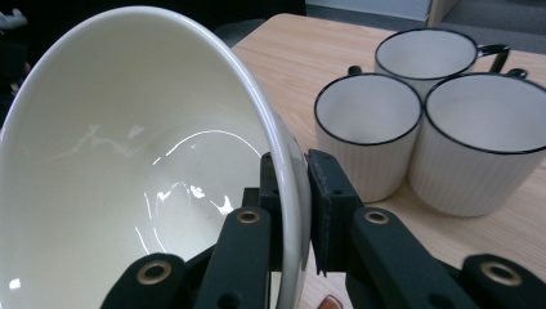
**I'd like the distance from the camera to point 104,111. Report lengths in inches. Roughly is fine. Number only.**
6

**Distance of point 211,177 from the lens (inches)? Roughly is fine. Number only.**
6

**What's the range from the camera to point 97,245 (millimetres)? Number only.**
160

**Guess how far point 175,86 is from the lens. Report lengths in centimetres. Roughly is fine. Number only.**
15

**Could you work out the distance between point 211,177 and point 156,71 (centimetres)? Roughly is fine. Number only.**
6

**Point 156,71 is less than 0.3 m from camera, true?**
yes

